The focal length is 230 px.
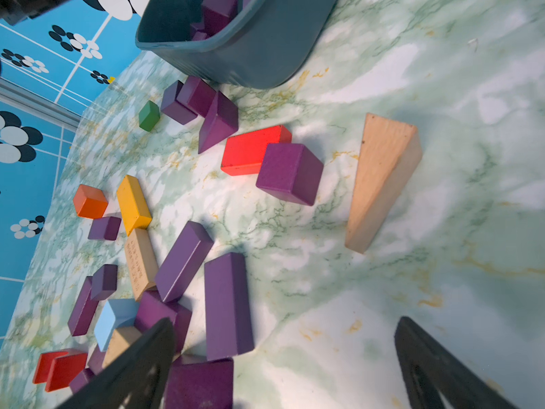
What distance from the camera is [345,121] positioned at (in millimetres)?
155

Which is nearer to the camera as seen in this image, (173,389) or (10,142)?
(173,389)

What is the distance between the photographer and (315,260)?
0.141 meters

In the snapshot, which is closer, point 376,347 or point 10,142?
point 376,347

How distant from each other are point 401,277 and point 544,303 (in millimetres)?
48

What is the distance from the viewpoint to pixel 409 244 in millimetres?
114

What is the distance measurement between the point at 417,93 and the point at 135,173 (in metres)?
0.339

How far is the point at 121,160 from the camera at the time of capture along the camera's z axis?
14.61 inches

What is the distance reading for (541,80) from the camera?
3.98 inches

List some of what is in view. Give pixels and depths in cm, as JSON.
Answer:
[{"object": "long purple bar", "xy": [227, 304], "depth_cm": 15.2}, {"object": "tan wedge", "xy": [380, 178], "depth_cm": 10.2}, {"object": "red block", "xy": [254, 149], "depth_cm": 17.7}]

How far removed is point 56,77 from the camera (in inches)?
22.30

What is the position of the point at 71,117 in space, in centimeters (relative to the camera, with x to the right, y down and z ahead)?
(-57.1, -23.3, 66.2)

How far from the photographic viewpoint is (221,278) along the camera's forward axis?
16.1 centimetres

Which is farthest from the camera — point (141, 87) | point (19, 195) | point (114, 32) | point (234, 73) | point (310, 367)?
point (19, 195)

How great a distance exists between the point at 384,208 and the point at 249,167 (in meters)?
0.104

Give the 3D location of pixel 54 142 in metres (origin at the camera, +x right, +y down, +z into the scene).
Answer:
(-0.599, -0.160, 0.643)

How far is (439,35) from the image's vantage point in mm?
133

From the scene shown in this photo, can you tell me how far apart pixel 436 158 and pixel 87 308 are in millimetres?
367
